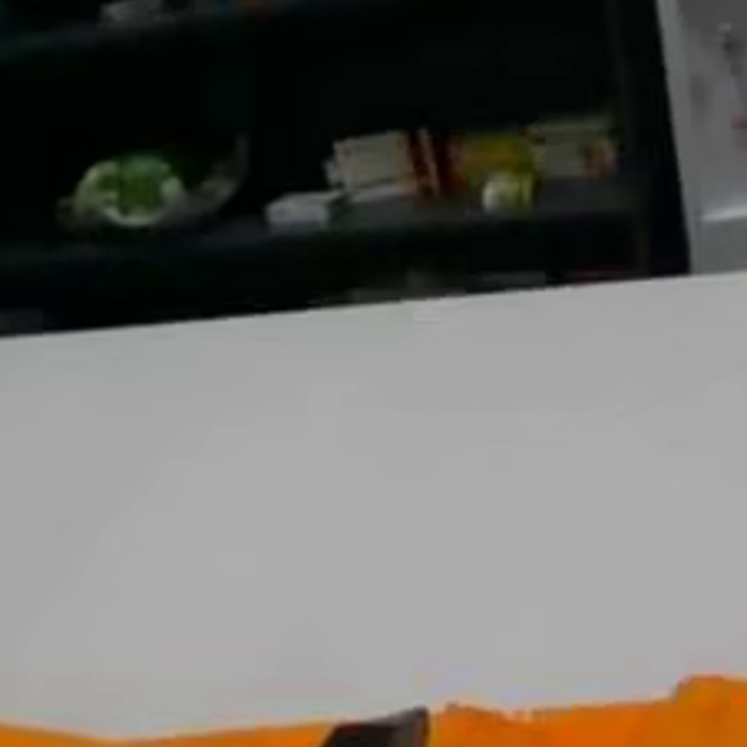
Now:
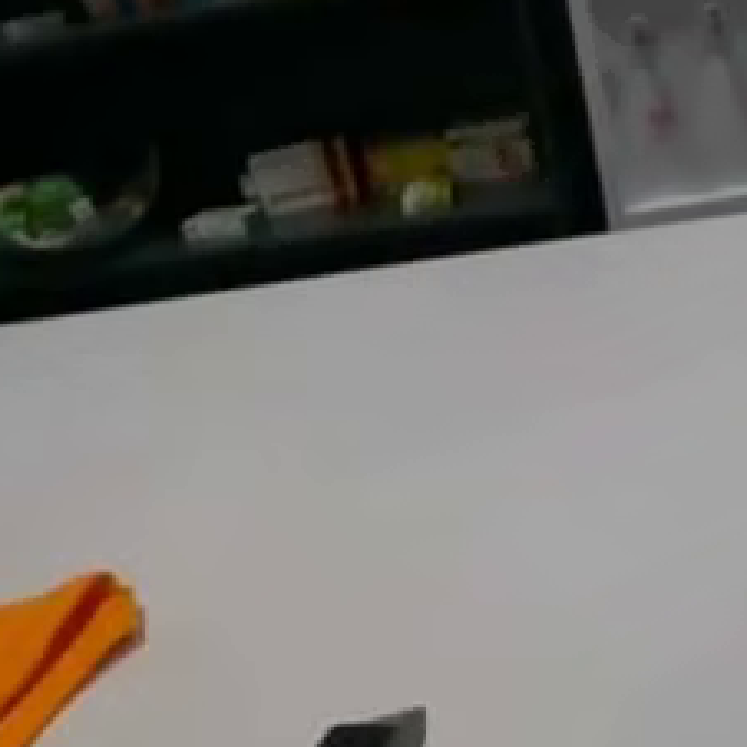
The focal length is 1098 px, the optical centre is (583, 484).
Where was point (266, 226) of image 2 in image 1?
[347, 213]
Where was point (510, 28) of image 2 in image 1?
[600, 25]
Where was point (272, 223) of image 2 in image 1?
[354, 210]
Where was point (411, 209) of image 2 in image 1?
[491, 204]
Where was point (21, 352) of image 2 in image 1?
[101, 362]
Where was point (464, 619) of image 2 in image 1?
[501, 694]
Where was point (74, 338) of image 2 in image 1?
[151, 351]
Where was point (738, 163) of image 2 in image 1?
out of view
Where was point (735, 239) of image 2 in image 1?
out of view
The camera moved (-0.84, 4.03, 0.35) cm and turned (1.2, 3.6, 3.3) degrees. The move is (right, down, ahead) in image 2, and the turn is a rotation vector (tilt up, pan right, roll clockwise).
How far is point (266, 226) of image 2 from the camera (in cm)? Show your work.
Same point in image 1: (347, 213)
Lens distortion: small
Without the rotation = (347, 213) rotated by (-1.2, -3.6, -3.3) degrees = (260, 249)
Disparity in y = 249 - 226 = 23 px
Pixels from centre = 249 - 484 = -235 px
Depth = (focal length × move down - pixels from centre × move ahead) / disparity = (1098 × 4.03 - (-235) × 0.35) / 23 = (4424.94 - (-82.25)) / 23 = 4507.19 / 23 = 196.0 cm
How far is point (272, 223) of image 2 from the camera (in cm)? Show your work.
Same point in image 1: (354, 210)
Lens distortion: small
Without the rotation = (354, 210) rotated by (-1.2, -3.6, -3.3) degrees = (267, 246)
Disparity in y = 246 - 223 = 23 px
Pixels from centre = 246 - 484 = -238 px
Depth = (focal length × move down - pixels from centre × move ahead) / disparity = (1098 × 4.03 - (-238) × 0.35) / 23 = (4424.94 - (-83.3)) / 23 = 4508.24 / 23 = 196.0 cm
